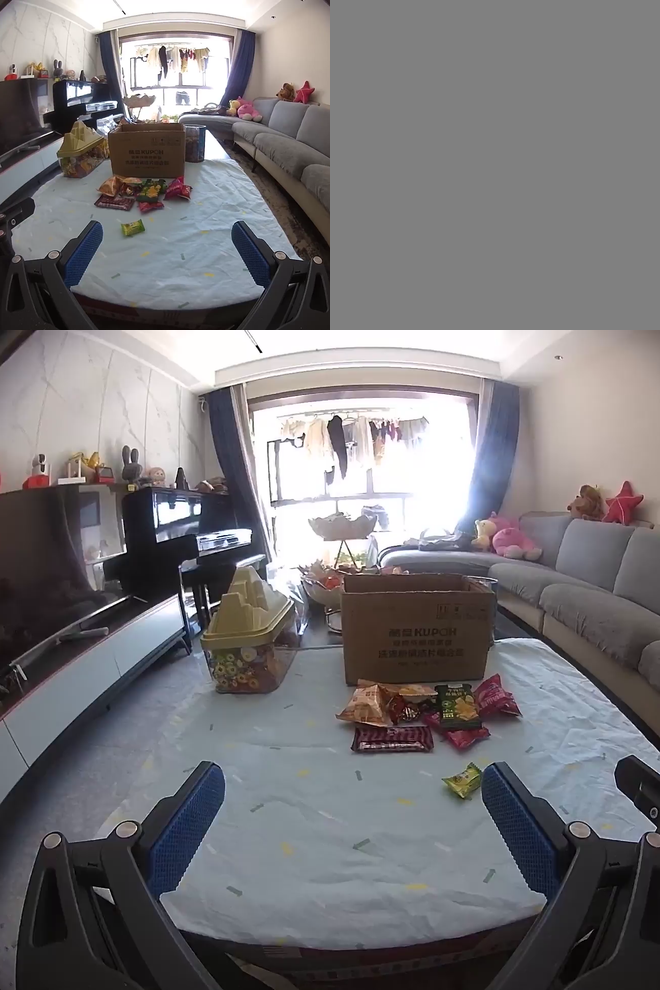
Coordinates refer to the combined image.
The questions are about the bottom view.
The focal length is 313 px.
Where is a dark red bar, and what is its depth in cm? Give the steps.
Position in the image: (392, 739)
Opposite edges: (353, 738), (432, 738)
Size in pixels = 432 − 353 = 79 px
True size ≈ 9.6 cm
Distance = focal length × true size / size in pixels = 313 × 9.6 / 79 = 38.0 cm
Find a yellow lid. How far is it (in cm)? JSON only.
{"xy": [250, 639], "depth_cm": 44.4}
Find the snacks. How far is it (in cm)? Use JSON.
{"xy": [430, 718], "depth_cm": 38.8}
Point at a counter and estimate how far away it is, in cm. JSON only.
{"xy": [306, 838], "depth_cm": 25.1}
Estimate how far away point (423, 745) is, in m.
0.35
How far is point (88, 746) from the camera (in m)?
0.96
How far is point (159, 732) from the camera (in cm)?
109.5
